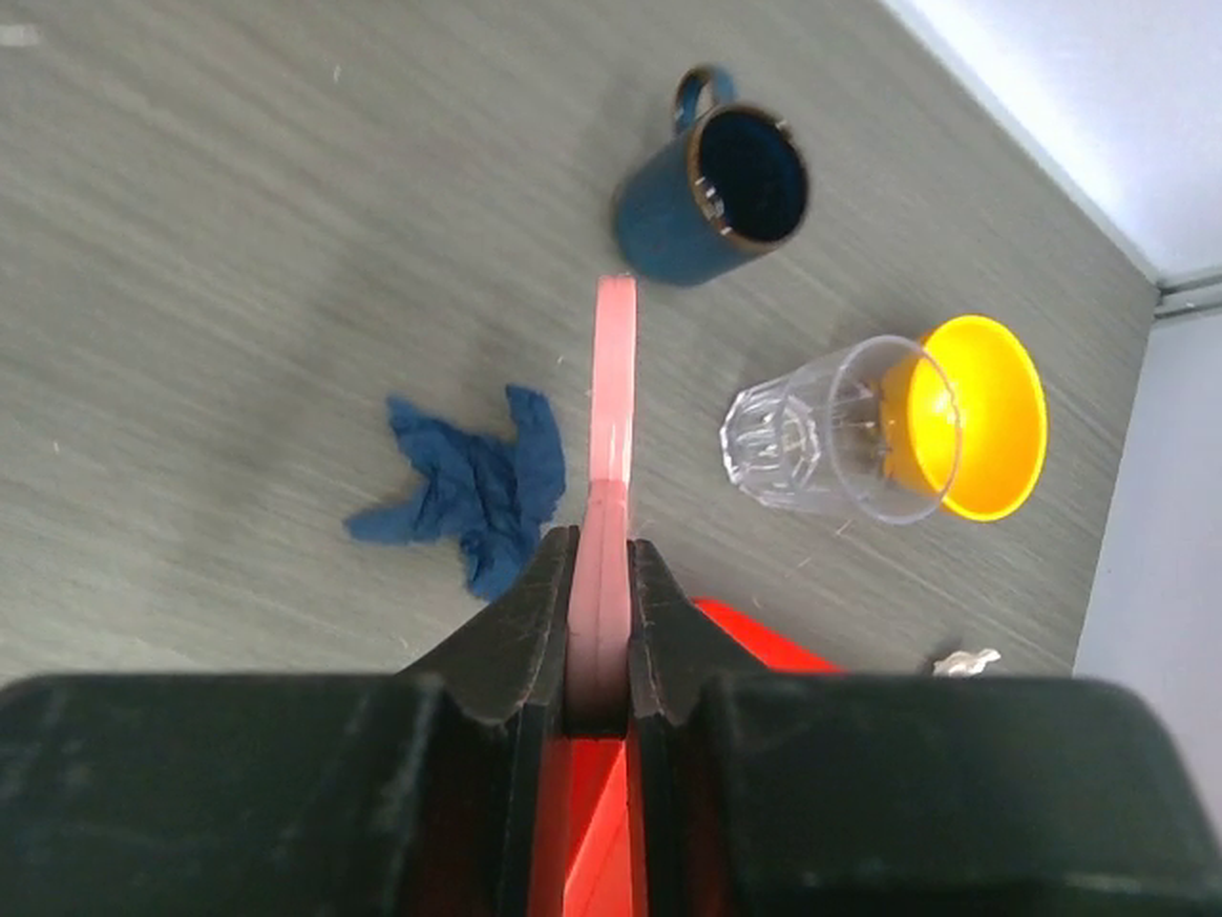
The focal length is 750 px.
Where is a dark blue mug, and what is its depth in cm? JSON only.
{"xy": [728, 182], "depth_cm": 35.5}
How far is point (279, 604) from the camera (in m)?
0.291
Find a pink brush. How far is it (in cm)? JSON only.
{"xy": [600, 610], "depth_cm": 10.4}
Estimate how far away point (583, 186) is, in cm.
36.3
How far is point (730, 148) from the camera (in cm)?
33.6
